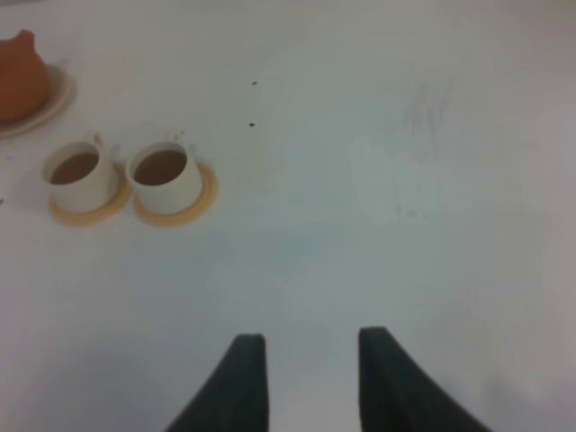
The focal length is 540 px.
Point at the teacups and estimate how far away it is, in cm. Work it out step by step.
Location: (81, 175)
Endpoints: (63, 147), (96, 209)
Size in the image = sqrt((96 - 63)^2 + (209 - 147)^2) = 70 px
True size: about 6.0 cm
Depth = focal length * true size / size in the image = 540 * 6.0 / 70 = 46.3 cm
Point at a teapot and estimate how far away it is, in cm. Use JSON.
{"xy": [18, 76], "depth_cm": 52.5}
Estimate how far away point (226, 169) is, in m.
0.473
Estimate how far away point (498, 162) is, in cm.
43.5
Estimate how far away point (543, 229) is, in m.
0.391
